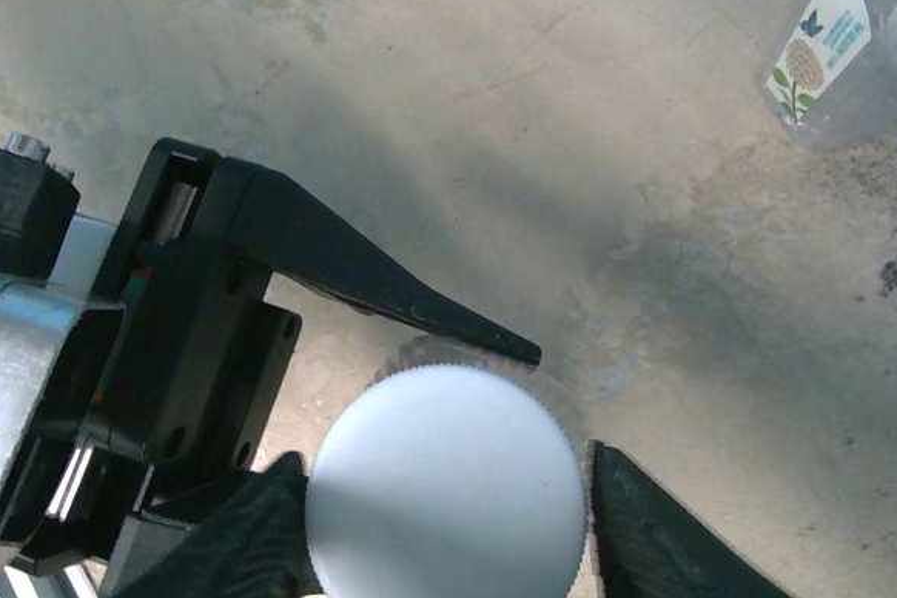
Which of left or right would make the claim 'the slim bottle seen at x=849, y=67 isn't on the gripper's ___' the truth, judging by the camera view?
Answer:
left
Would a stick that only spans the distance from the camera to the slim bottle seen at x=849, y=67 be long enough to touch the white round plastic cap seen at x=446, y=490 from the camera?
Answer:
yes
If you ran np.fliplr on the photo, which side would the slim bottle seen at x=849, y=67 appear on, left or right?
Answer:
left
Does the white round plastic cap seen at x=446, y=490 miss out on being the less distant of it and the slim bottle seen at x=849, y=67 from the lens?
Answer:
no
If paint floods the photo upward from the bottom, does the white round plastic cap seen at x=446, y=490 stay clear of it longer than the slim bottle seen at x=849, y=67?
Answer:
no
